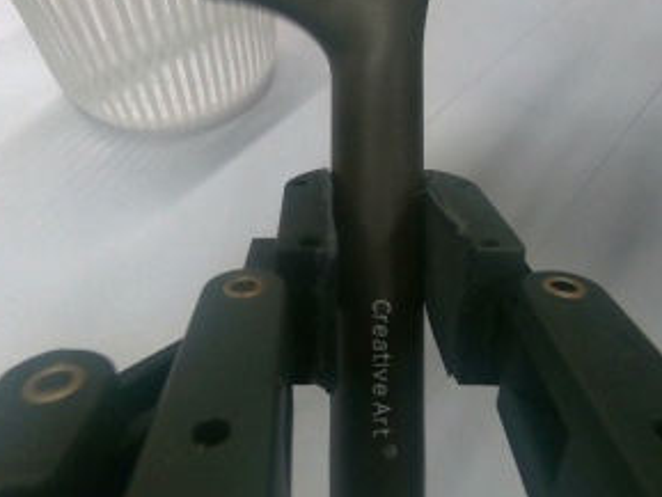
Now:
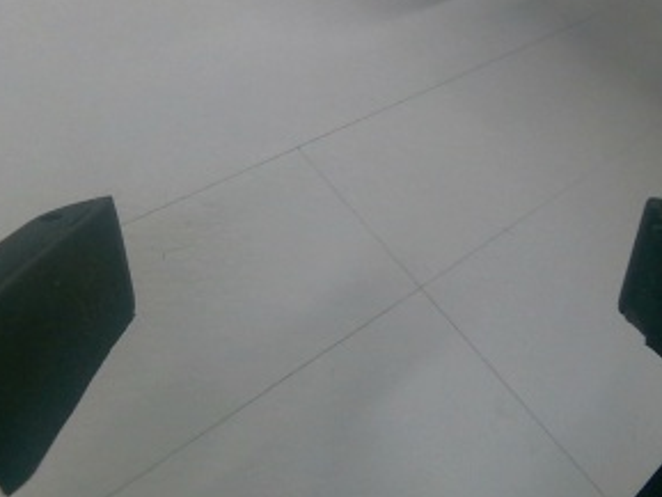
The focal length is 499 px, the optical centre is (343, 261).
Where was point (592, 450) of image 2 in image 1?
out of view
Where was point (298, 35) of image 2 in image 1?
[49, 261]
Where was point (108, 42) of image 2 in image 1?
out of view
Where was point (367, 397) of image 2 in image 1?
out of view
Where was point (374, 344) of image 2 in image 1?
out of view
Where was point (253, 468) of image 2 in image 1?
out of view
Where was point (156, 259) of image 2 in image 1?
out of view
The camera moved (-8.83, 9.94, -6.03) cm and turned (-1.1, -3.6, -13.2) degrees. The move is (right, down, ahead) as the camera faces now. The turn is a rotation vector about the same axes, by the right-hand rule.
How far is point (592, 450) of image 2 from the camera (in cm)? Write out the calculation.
In image 1: out of view, so can't triangulate
Depth ≈ 18.7 cm
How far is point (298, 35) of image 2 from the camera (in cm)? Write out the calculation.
In image 1: (49, 261)
Lens distortion: small
With the camera's turn undone = (49, 261) rotated by (1.1, 3.6, 13.2) degrees = (98, 190)
Disparity in x = 98 - 298 = -200 px
Pixels from centre = 98 - 343 = -245 px
Depth = (focal length · move right - pixels from centre · move ahead) / disparity = (499 · (-8.83) - (-245) · (-6.03)) / (-200) = (-4406.17 - 1477.35) / (-200) = -5883.52 / (-200) = 29.4 cm
